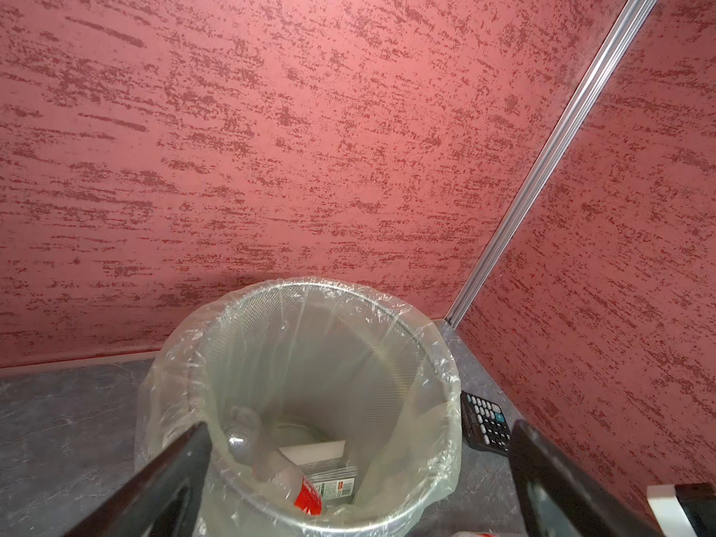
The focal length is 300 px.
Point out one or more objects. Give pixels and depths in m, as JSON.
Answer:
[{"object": "red-labelled bottle", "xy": [300, 488], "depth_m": 0.350}]

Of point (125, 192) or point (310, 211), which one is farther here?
point (310, 211)

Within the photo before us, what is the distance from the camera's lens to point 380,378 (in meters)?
0.43

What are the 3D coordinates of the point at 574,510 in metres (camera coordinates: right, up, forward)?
(0.048, -0.050, 0.067)

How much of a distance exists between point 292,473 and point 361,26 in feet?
1.78

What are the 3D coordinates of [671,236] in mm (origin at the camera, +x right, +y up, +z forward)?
(588, 56, 563)

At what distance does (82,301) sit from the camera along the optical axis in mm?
475

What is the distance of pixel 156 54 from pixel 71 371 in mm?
475

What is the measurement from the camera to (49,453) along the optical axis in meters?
0.41

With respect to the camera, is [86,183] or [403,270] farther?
[403,270]

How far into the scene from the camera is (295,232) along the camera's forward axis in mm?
557

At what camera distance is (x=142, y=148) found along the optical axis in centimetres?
39.1

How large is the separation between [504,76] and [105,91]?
0.62 meters

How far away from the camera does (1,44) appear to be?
29.7 cm

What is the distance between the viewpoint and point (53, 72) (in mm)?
322

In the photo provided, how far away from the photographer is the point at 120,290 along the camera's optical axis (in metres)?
0.49

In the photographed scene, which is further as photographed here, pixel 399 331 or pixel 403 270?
pixel 403 270

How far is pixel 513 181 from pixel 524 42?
0.29 meters
